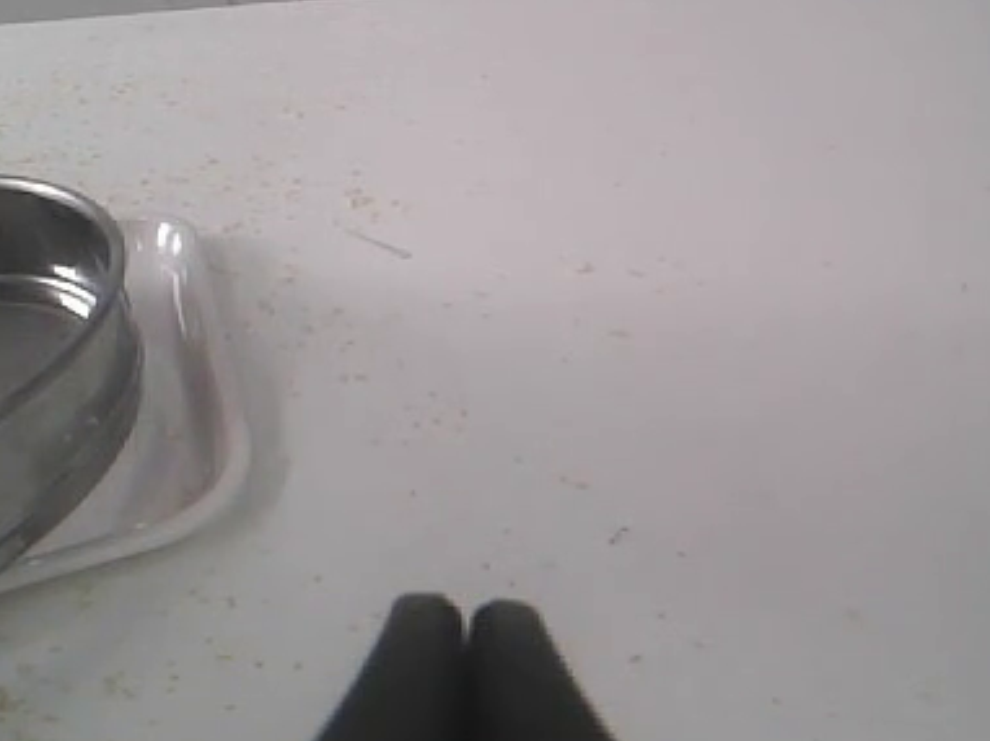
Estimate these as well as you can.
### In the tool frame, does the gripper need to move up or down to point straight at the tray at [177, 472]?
down

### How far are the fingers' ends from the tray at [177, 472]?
11.3 inches

